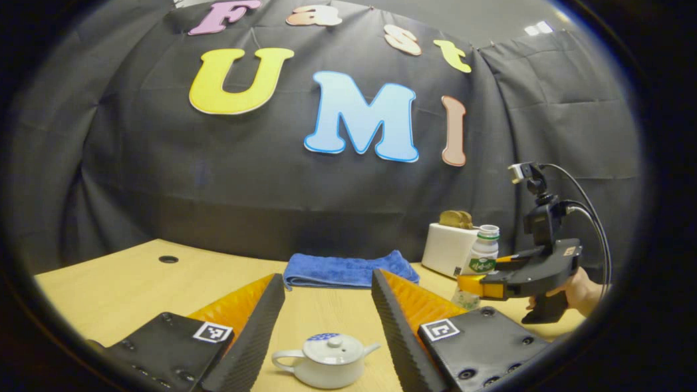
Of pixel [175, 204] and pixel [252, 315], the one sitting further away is pixel [175, 204].
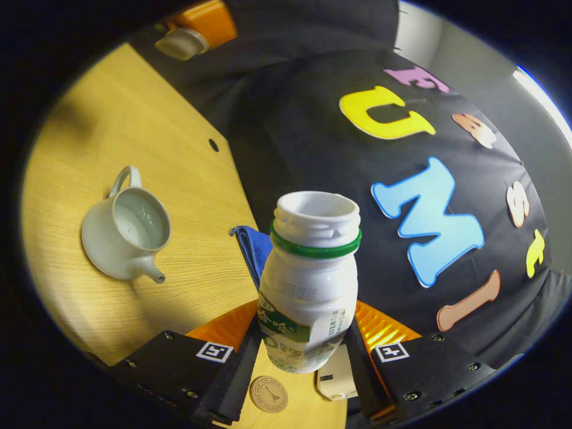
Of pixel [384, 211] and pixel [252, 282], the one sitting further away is pixel [384, 211].
